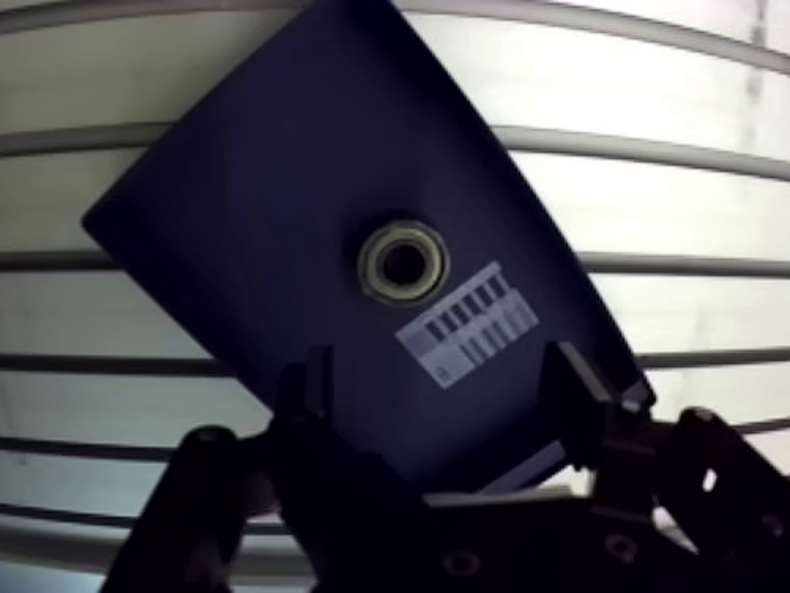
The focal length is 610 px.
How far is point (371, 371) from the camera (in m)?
0.25
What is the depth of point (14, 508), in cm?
29.7
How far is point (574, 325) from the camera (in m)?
0.24
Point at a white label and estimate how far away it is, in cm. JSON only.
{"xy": [464, 330], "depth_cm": 24.3}
